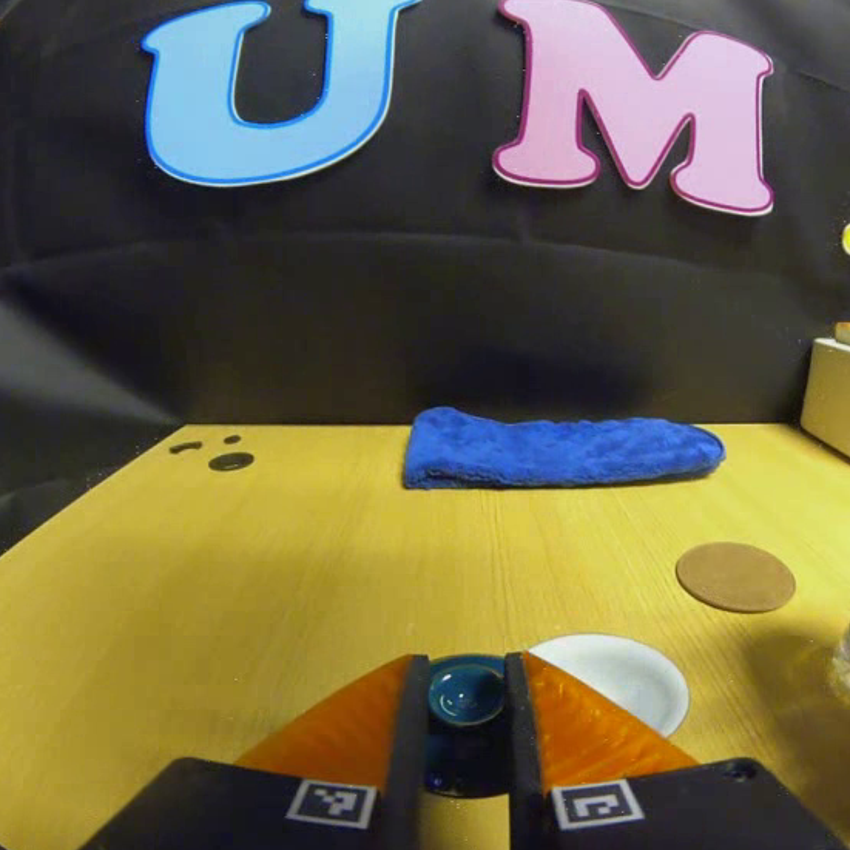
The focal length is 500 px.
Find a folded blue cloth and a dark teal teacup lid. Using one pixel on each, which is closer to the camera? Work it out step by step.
Folded blue cloth: pixel (559, 449), depth ≈ 59.4 cm
Dark teal teacup lid: pixel (466, 694), depth ≈ 12.1 cm
Compare the depths: 12.1 < 59.4
Answer: dark teal teacup lid
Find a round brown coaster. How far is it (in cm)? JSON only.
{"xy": [733, 579], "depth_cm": 32.2}
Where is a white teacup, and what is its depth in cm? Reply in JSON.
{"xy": [617, 676], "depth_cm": 19.6}
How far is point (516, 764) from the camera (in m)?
0.080
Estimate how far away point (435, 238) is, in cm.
53.6
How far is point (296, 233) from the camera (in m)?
0.517
